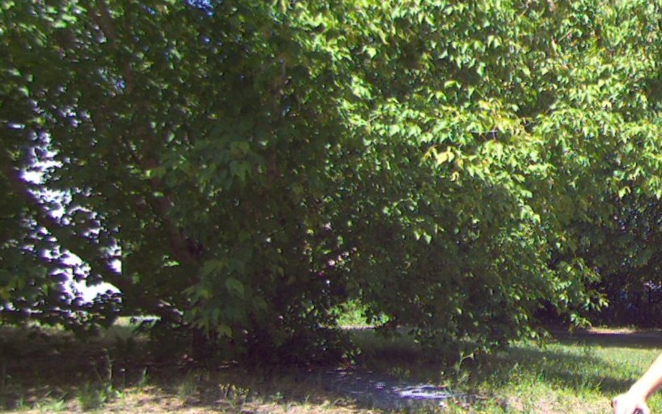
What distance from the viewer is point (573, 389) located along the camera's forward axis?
241 inches

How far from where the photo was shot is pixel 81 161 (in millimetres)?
5542

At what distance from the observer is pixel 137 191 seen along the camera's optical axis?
6570 millimetres

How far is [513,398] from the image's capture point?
5.23 metres

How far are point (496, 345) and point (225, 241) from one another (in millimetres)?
5316

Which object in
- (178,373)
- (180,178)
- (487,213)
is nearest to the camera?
(180,178)

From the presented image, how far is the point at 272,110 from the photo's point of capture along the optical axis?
5.50 meters

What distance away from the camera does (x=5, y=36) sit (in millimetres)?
4666

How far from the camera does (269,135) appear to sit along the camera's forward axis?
4.98 m

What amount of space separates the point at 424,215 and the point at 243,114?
6.95 ft

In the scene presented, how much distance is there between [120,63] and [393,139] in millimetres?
1922

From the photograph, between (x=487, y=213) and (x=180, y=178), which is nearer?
(x=180, y=178)

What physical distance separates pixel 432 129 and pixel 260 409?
1746 mm

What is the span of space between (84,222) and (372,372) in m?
2.20

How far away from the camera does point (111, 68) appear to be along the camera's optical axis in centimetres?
557

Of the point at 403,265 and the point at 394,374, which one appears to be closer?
the point at 394,374

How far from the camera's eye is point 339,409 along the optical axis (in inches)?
179

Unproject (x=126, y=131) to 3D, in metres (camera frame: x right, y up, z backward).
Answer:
(-1.26, 0.44, -5.62)

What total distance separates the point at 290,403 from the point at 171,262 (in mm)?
2270

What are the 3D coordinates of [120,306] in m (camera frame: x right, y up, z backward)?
(-1.60, -0.77, -6.71)

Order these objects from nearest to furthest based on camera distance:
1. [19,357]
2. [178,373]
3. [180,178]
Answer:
[180,178] < [178,373] < [19,357]

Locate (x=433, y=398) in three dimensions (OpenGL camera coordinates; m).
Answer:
(0.56, -1.02, -4.37)

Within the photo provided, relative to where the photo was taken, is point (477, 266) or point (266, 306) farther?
point (477, 266)
